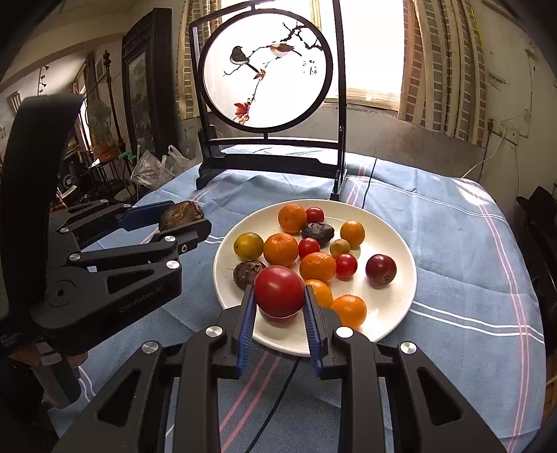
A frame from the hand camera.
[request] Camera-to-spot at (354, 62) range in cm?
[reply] 75
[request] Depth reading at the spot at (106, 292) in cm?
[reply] 7
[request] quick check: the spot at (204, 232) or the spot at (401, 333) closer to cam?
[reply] spot at (204, 232)
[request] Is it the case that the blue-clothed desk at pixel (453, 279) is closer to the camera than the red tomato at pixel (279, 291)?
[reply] no
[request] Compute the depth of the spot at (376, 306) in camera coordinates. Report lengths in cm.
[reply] 22
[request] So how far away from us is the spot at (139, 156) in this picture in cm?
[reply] 147
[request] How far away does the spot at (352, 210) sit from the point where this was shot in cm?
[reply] 33
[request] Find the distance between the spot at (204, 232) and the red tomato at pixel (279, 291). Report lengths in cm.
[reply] 9
